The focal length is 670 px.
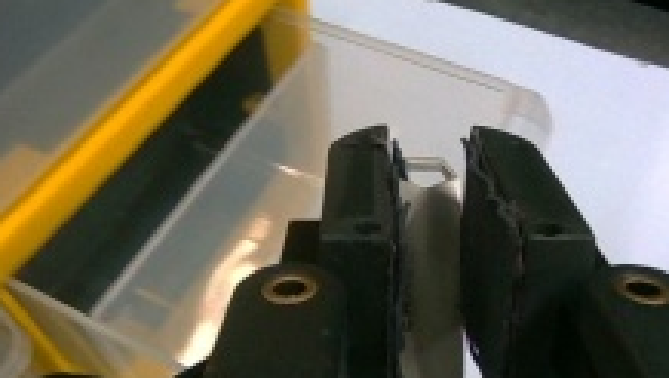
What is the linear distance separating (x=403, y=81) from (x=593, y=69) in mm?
175

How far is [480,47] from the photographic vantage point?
361 millimetres

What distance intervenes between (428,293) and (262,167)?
0.406 ft

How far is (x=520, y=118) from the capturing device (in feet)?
0.63

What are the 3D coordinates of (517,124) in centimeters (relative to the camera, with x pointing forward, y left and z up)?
(19.1, -5.3, 1.9)

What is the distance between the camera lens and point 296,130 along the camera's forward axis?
22.7 cm

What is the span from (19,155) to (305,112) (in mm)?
97

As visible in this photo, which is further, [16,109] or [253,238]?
[253,238]

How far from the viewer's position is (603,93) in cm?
33.5

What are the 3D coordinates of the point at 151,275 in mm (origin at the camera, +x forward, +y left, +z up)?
(178, 47, -22)

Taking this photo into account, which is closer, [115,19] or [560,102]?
[115,19]

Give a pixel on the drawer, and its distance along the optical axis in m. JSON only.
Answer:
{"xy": [329, 102], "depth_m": 0.242}

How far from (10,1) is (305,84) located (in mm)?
100

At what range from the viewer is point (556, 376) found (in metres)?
0.08

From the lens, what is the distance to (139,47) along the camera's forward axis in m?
0.18

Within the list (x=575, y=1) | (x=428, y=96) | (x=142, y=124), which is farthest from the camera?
(x=575, y=1)

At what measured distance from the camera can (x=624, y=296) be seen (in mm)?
70

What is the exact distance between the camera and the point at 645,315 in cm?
6.7
